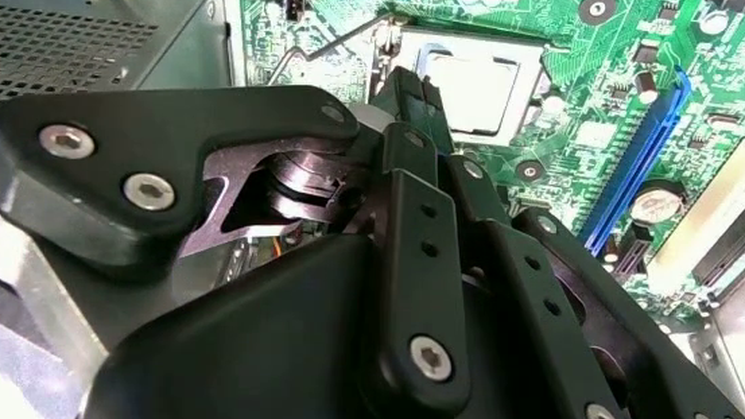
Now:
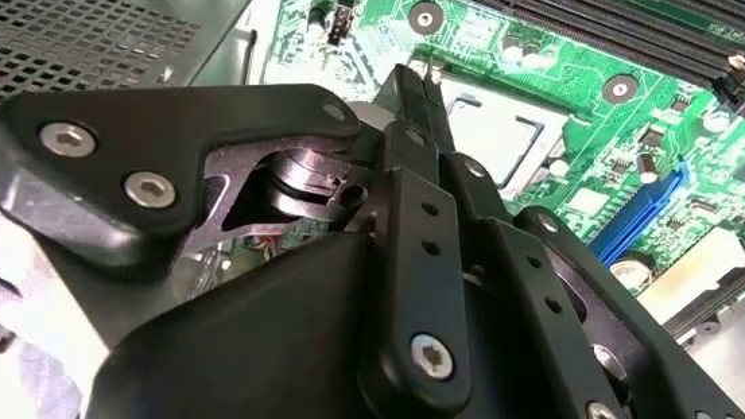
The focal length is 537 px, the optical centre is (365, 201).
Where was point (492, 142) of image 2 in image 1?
[475, 89]
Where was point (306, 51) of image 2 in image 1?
[275, 33]
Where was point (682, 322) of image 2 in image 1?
[730, 248]
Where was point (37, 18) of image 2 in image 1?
[7, 45]
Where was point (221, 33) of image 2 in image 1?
[180, 27]
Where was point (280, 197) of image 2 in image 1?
moved
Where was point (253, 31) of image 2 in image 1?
[226, 24]
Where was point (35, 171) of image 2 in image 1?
on the gripper
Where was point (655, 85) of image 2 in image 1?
out of view
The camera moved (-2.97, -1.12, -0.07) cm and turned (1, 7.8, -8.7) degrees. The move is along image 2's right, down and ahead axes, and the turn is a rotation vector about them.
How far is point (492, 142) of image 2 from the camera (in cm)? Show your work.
In image 1: (475, 89)
Lens distortion: small
Without the rotation = (475, 89) rotated by (-1, -7.8, 8.7) degrees = (415, 113)
Shift in x = 415 - 492 = -77 px
Pixels from centre = 415 - 365 = 50 px
Depth = (focal length * move right - pixels from centre * move ahead) / shift = (537 * (-2.97) - 50 * (-0.07)) / (-77) = (-1594.89 - (-3.5)) / (-77) = -1591.39 / (-77) = 20.7 cm
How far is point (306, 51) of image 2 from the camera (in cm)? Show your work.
In image 1: (275, 33)
Lens distortion: small
Without the rotation = (275, 33) rotated by (-1, -7.8, 8.7) degrees = (225, 21)
Shift in x = 225 - 306 = -81 px
Pixels from centre = 225 - 365 = -140 px
Depth = (focal length * move right - pixels from centre * move ahead) / shift = (537 * (-2.97) - (-140) * (-0.07)) / (-81) = (-1594.89 - 9.8) / (-81) = -1604.69 / (-81) = 19.8 cm
